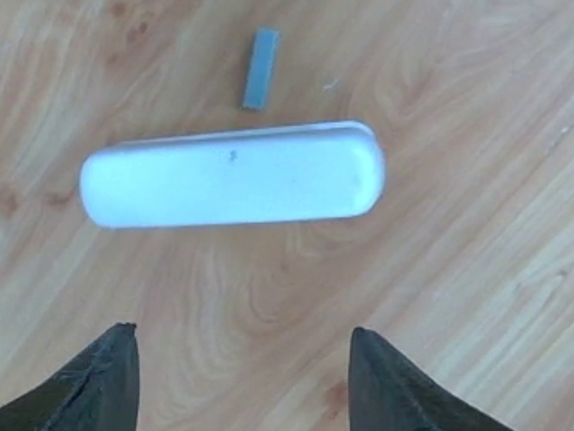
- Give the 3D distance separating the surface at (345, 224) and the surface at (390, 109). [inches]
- about 1.9 in
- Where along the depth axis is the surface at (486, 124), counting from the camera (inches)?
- about 11.4 in
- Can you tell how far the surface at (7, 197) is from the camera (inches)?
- about 11.7 in
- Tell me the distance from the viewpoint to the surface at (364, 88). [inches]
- about 11.3 in
